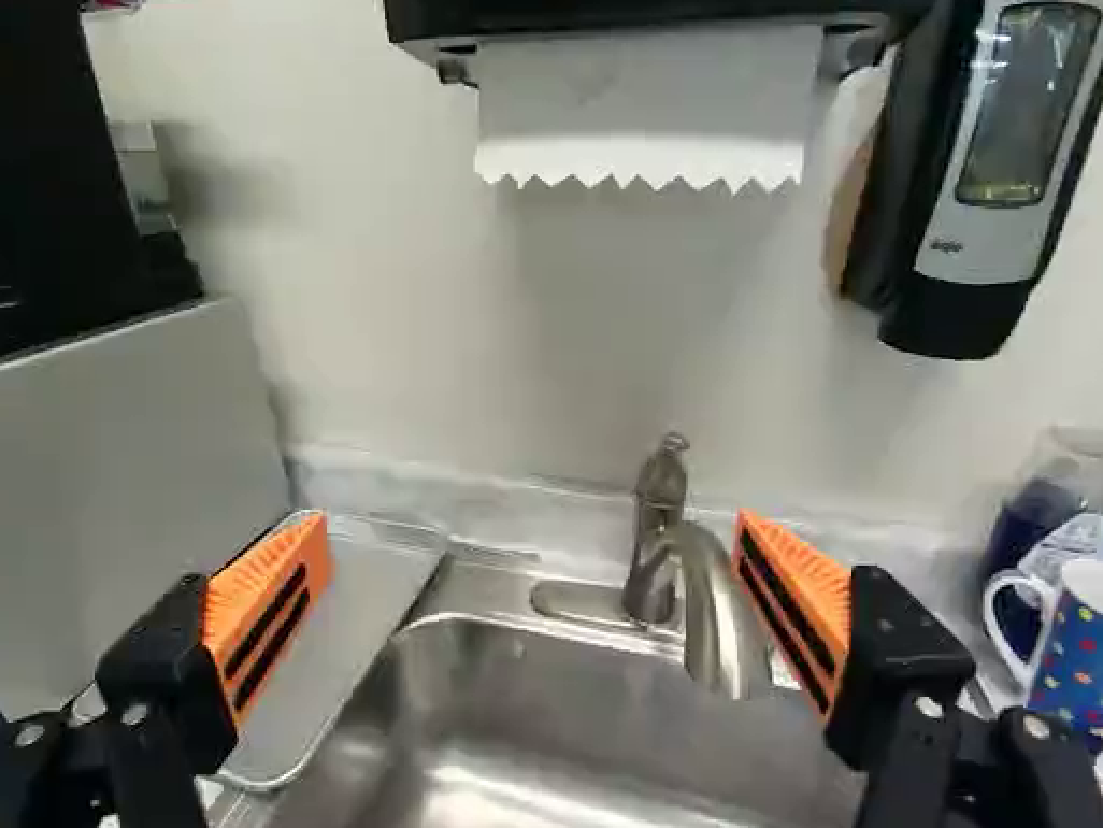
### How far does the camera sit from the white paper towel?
From the viewpoint of this photo, the white paper towel is 296 mm away.

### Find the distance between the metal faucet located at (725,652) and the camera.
The distance from the camera to the metal faucet located at (725,652) comes out to 301 mm.

